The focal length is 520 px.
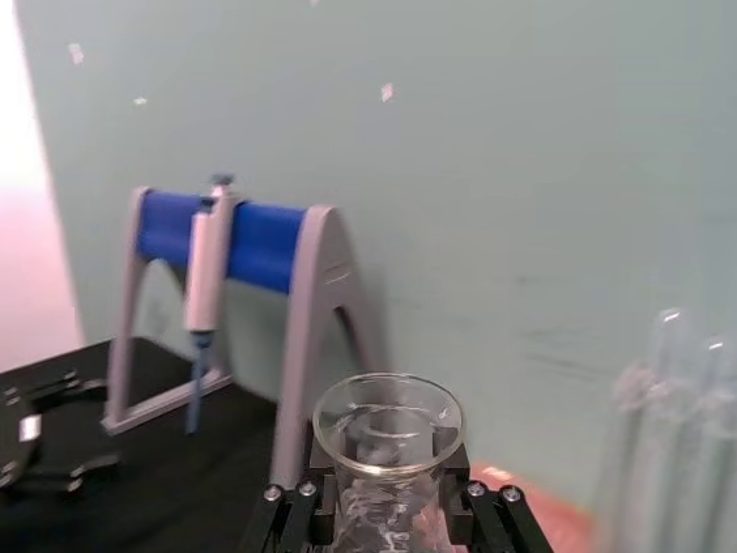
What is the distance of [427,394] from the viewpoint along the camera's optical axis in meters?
0.165

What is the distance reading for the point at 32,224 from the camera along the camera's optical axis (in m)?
0.948

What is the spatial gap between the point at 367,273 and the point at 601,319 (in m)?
0.216

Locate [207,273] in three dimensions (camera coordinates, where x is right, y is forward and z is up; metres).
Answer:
(-0.139, 0.442, 0.002)

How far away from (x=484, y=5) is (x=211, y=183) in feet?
1.277

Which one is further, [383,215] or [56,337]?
[56,337]

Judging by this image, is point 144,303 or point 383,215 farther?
point 144,303

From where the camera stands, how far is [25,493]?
343 millimetres

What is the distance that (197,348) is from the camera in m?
0.455

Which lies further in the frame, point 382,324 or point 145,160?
point 145,160

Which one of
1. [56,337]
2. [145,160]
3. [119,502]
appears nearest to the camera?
[119,502]

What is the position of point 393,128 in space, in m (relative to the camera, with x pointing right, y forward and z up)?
(0.021, 0.438, 0.125)

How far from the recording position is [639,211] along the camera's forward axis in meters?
0.329

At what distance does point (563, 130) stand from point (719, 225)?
111 millimetres

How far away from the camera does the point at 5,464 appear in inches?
13.34

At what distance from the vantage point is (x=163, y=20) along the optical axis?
613 millimetres

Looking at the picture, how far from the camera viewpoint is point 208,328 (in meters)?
0.448

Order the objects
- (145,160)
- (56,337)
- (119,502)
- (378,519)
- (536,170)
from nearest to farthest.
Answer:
(378,519) < (536,170) < (119,502) < (145,160) < (56,337)

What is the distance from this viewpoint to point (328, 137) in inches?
19.23

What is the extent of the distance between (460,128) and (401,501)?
317mm

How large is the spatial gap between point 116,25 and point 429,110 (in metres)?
0.512

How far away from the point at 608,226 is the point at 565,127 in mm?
73

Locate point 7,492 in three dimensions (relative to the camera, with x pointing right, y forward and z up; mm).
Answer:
(-240, 334, -143)
